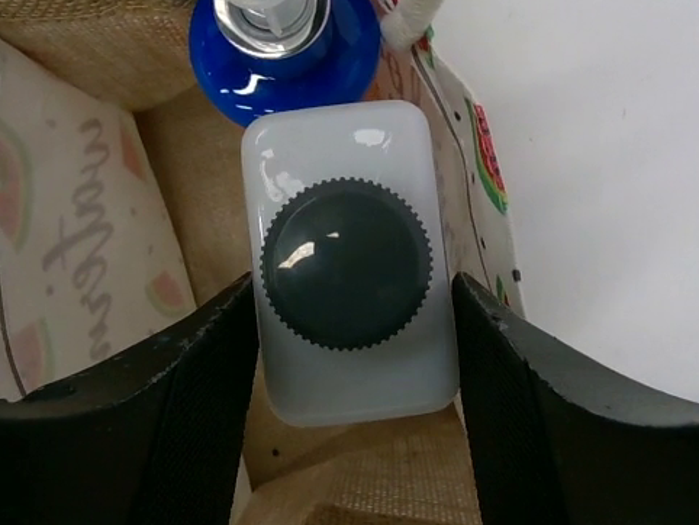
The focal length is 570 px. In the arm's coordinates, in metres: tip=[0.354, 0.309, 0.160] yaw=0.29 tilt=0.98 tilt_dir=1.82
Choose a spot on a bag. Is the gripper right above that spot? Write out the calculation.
Bag: at (386, 486)
Where the gripper would land: (354, 286)
Gap right in the image ≈ 0.013 m
Gap up in the image ≈ -0.068 m
Image right, in the arm's axes = (cos(yaw), sin(yaw)) = (cos(0.29), sin(0.29)) = (0.958, 0.286)
Image up, in the arm's axes = (-sin(yaw), cos(yaw)) = (-0.286, 0.958)
Move = gap right × image right + gap up × image up = 0.013 × (0.958, 0.286) + (-0.068) × (-0.286, 0.958) = (0.032, -0.061) m
Goal = tip + move = (0.354, 0.309) + (0.032, -0.061) = (0.386, 0.248) m
Length of the move = √(0.032² + (-0.061)²) = 0.069 m
Lined up (within 0.02 m)? 0.069 ≥ 0.02, so no
